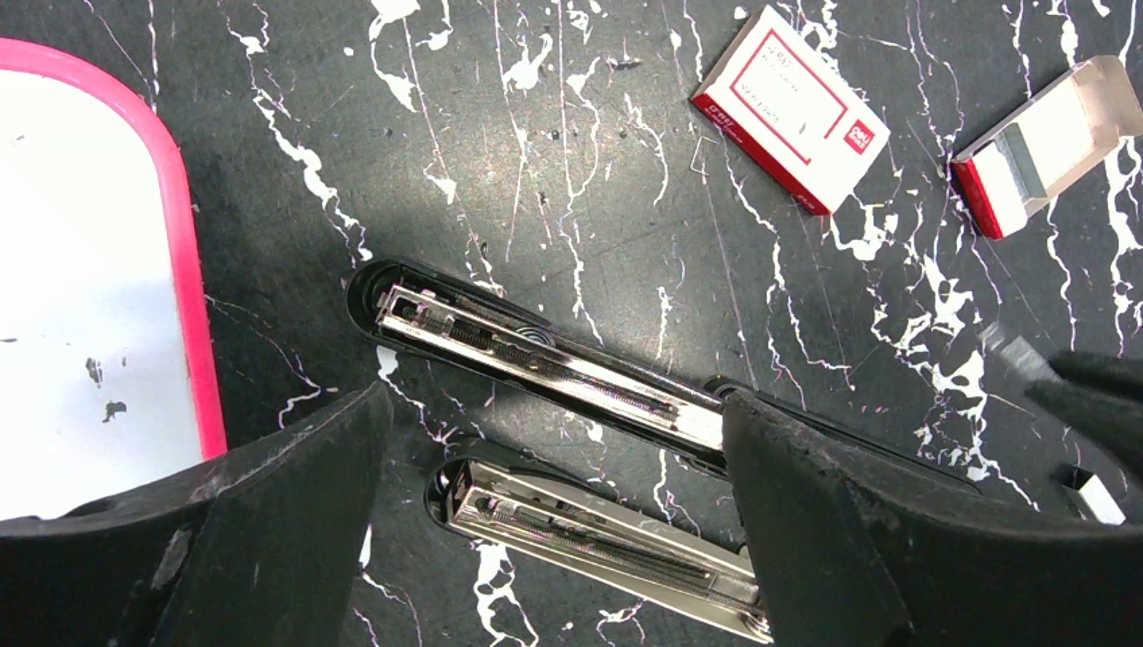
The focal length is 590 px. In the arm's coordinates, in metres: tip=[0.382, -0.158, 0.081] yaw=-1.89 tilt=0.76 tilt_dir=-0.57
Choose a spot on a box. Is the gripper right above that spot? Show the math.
Box: pixel (779, 101)
Where the gripper would land: (521, 363)
Error right in the image: about 0.094 m
Error up in the image: about 0.090 m
Image right, in the arm's axes = (cos(yaw), sin(yaw)) = (cos(-1.89), sin(-1.89)) = (-0.314, -0.949)
Image up, in the arm's axes = (-sin(yaw), cos(yaw)) = (0.949, -0.314)
Move = error right * image right + error up * image up = 0.094 * (-0.314, -0.949) + 0.090 * (0.949, -0.314) = (0.056, -0.117) m
Goal = tip + move = (0.382, -0.158) + (0.056, -0.117) = (0.438, -0.275) m
Distance to move = sqrt(0.056^2 + (-0.117)^2) = 0.130 m
Lined up (within 0.02 m)? 0.130 >= 0.02, so no
